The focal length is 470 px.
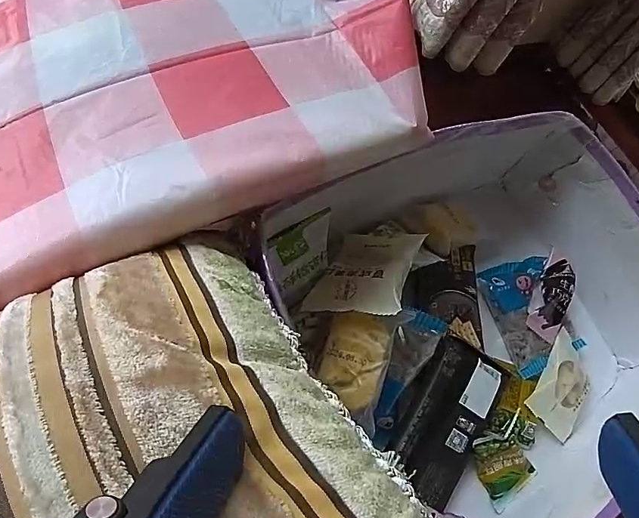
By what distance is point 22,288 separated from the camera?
150 mm

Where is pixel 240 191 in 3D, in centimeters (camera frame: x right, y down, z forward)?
(-3.4, -2.9, 19.6)

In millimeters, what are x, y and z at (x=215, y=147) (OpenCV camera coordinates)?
(-47, -49, 200)

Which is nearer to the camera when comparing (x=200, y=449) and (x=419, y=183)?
(x=200, y=449)

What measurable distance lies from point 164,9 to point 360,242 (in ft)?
0.675

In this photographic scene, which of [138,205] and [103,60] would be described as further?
[103,60]

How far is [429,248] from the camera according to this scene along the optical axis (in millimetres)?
350

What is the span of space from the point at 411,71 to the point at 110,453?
23.6 centimetres

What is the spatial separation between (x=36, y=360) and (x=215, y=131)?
131 mm

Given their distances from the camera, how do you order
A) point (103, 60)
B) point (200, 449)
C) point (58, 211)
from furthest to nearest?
1. point (103, 60)
2. point (58, 211)
3. point (200, 449)

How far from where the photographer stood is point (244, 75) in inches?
8.85

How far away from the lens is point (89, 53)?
0.206 metres

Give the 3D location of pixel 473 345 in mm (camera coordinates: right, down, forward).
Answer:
(110, 63, 319)

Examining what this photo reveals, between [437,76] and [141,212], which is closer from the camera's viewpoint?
[141,212]

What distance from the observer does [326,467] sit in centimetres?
11.5

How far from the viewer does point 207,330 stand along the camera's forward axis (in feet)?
0.463

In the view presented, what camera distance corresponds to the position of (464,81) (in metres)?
1.296

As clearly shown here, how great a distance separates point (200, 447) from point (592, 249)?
0.404m

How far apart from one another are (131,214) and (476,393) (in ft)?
0.827

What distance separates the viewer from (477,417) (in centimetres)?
30.1

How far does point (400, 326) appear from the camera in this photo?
312 mm

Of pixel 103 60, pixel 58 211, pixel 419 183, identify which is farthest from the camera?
pixel 419 183

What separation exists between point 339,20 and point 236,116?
10.1 centimetres
